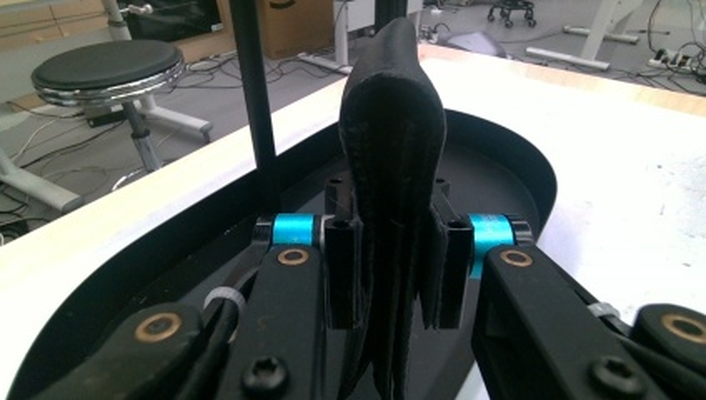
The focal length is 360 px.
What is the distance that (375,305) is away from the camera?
0.09 meters

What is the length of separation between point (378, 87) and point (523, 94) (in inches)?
14.38

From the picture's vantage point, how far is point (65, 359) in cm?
14.4

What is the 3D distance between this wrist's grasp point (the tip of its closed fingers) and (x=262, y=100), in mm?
108

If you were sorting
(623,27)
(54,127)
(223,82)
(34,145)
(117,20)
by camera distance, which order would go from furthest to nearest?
(623,27) > (223,82) > (54,127) > (34,145) > (117,20)

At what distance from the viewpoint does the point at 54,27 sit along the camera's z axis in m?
1.48

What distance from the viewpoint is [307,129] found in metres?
0.34

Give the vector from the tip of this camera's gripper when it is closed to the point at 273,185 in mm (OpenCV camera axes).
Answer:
(-58, -16, 106)

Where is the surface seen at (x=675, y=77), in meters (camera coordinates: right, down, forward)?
(1.858, -0.708, 2.072)

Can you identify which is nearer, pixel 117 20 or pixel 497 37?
pixel 117 20

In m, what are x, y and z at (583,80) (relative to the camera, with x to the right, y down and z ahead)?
(0.276, -0.143, 0.430)

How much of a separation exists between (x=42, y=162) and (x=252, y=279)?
189.0 cm

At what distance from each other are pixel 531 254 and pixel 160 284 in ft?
0.59

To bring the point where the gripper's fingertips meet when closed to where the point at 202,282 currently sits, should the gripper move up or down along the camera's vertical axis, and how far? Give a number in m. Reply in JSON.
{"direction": "down", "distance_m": 0.036}

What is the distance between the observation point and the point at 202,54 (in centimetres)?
241.1

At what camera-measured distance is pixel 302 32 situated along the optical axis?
231.8 cm

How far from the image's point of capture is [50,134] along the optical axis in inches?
64.96

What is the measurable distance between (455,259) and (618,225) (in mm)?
201

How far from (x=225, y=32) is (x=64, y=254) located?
8.431 feet

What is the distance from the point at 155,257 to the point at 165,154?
4.948ft

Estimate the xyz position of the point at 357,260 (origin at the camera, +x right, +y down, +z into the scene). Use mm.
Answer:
(1, 14, 84)

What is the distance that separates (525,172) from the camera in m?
0.25

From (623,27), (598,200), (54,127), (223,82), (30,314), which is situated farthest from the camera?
(623,27)

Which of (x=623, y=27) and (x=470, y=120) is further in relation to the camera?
(x=623, y=27)

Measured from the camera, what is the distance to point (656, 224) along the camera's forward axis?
223mm

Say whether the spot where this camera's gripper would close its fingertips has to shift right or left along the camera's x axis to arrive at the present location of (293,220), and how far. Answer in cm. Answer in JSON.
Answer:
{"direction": "left", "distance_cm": 2.5}

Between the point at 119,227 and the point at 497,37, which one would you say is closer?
the point at 119,227
